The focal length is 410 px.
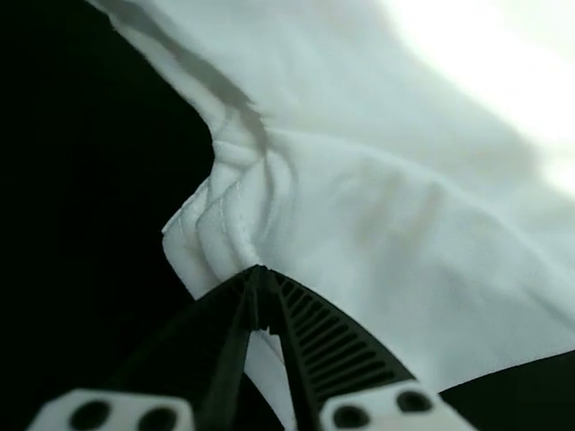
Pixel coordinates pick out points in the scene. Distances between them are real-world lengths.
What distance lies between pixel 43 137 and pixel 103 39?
43mm

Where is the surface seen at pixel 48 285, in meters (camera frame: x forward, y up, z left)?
(0.162, -0.030, 0.093)

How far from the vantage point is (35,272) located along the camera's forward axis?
16.0 centimetres

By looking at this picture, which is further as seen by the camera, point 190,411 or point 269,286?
point 269,286

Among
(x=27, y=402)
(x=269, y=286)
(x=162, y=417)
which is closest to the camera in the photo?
(x=162, y=417)

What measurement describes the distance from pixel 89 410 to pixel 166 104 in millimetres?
105

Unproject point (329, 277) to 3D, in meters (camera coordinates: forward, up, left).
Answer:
(0.151, -0.025, -0.017)

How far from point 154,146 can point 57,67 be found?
44 millimetres

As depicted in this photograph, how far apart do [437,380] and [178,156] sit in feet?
0.435

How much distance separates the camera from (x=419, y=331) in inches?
6.28

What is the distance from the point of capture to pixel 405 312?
158mm

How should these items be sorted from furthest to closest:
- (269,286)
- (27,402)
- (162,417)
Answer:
(27,402), (269,286), (162,417)

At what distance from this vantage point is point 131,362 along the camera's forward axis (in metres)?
0.088

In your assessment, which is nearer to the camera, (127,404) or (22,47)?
(127,404)

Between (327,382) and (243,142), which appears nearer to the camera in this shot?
(327,382)

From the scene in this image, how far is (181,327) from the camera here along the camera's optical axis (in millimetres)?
100

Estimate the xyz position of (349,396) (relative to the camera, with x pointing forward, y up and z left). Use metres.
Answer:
(0.078, -0.036, -0.012)

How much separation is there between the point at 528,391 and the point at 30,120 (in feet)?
0.767

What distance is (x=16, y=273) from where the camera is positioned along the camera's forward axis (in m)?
0.160

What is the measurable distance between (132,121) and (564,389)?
0.708 feet

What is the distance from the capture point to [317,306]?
111mm

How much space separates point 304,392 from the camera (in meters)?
0.084

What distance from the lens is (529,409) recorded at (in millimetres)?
185
